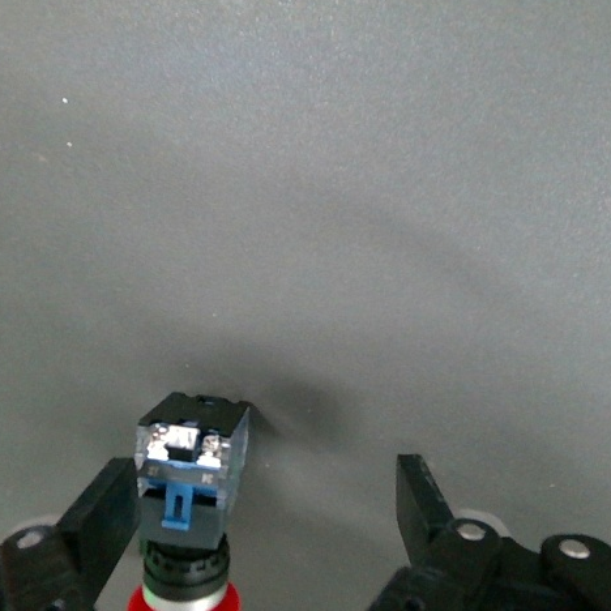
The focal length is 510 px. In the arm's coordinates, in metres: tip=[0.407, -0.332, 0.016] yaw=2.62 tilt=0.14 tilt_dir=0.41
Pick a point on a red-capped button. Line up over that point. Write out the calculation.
Red-capped button: pixel (187, 487)
Where the gripper would land: (278, 455)
Offset right in the picture ≈ -0.023 m
Offset up in the picture ≈ 0.009 m (as if seen from straight overhead; perspective puts the point's pixel below the landing spot)
Picture right, in the arm's axes = (cos(yaw), sin(yaw)) = (cos(2.62), sin(2.62)) = (-0.867, 0.498)
Picture up, in the arm's axes = (-sin(yaw), cos(yaw)) = (-0.498, -0.867)
Move = offset right × picture right + offset up × picture up = -0.023 × (-0.867, 0.498) + 0.009 × (-0.498, -0.867) = (0.015, -0.019) m
Target = tip + move = (0.407, -0.332) + (0.015, -0.019) = (0.422, -0.351) m
Length of the move = √(0.015² + (-0.019)²) = 0.024 m
Lined up before moving (within 0.02 m)? 0.024 ≥ 0.02, so no
